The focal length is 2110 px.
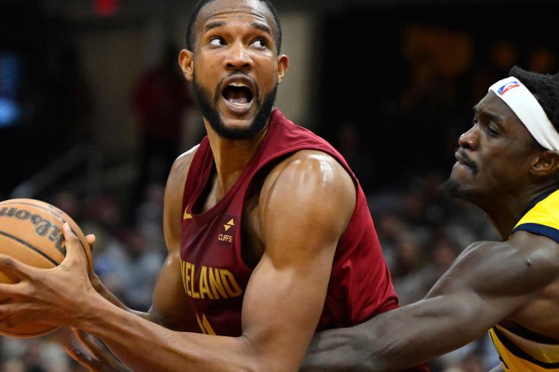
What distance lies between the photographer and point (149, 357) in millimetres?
6143

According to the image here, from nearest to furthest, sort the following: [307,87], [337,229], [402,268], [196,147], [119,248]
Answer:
[337,229], [196,147], [402,268], [119,248], [307,87]

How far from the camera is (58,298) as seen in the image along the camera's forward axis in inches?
234

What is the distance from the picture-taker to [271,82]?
7006 millimetres

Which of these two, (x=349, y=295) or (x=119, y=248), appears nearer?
(x=349, y=295)

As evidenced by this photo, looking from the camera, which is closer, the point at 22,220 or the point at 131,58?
the point at 22,220

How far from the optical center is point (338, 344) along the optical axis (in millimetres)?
6660

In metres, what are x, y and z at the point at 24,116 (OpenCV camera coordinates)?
(-3.55, -0.97, 29.44)

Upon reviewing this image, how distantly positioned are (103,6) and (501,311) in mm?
17788

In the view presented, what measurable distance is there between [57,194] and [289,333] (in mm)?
20634

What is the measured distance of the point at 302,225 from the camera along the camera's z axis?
20.8ft

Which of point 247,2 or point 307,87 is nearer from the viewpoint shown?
point 247,2

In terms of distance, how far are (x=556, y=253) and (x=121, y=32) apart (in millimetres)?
23418

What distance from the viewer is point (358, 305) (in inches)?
270

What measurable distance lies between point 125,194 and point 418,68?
4.21 meters

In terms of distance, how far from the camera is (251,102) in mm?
6940

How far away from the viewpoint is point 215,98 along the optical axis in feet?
22.8

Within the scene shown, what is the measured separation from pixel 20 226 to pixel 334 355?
41.5 inches

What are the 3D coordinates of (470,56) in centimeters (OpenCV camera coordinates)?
(233, -158, 2569)

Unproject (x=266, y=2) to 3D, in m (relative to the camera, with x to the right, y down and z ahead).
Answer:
(-0.04, -0.62, 7.13)

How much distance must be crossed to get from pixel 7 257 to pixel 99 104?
2429 centimetres

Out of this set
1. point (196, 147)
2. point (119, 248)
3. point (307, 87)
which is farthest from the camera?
point (307, 87)

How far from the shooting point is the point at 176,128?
80.1ft
